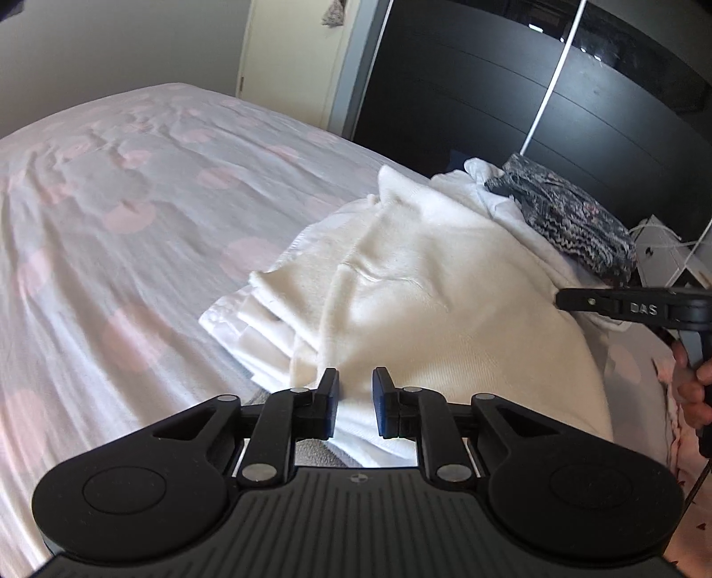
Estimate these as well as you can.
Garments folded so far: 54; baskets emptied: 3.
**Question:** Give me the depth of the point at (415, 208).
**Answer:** Close to 28.5 cm.

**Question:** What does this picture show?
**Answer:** It shows a black gripper facing a heap of light-coloured clothing on a bed in a bedroom.

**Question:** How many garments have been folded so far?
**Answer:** 54 garments

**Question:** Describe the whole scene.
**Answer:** A pile of mostly white and cream clothes lies on a bed covered with a pale sheet with pink dots. A black gripper is in the foreground, and a hand holds a black device at the right. Behind the bed are a glossy dark wardrobe and a cream door.

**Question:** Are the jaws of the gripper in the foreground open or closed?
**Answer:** The jaws are open, with a gap between them.

